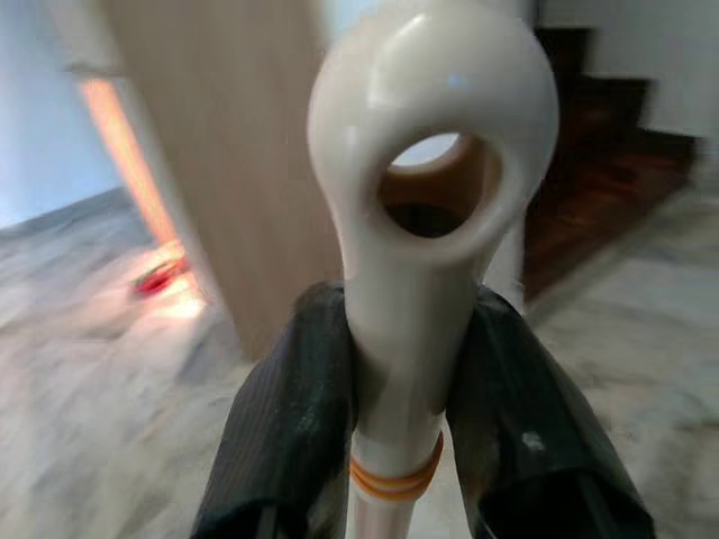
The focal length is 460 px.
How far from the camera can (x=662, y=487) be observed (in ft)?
2.797

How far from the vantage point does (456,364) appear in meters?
0.079

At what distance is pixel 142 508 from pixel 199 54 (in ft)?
3.114

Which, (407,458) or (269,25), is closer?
(407,458)

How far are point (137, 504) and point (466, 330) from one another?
1.149 meters

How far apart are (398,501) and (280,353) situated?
6.2 centimetres

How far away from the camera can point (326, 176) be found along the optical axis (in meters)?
0.061

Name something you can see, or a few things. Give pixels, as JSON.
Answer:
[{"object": "white plastic broom handle", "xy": [420, 225]}]

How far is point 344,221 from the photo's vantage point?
63 millimetres

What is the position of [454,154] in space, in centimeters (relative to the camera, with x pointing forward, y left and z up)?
(6.9, -1.4, 1.7)

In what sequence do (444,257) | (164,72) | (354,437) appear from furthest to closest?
(164,72), (354,437), (444,257)

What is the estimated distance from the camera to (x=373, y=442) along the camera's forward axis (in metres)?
0.094

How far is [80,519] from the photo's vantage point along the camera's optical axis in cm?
97.6

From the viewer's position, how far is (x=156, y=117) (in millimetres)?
917

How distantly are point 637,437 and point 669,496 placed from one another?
0.111m

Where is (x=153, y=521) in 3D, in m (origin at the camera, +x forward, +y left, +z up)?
(0.941, 0.434, -0.518)

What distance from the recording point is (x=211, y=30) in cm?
90.4

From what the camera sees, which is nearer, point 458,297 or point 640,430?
point 458,297
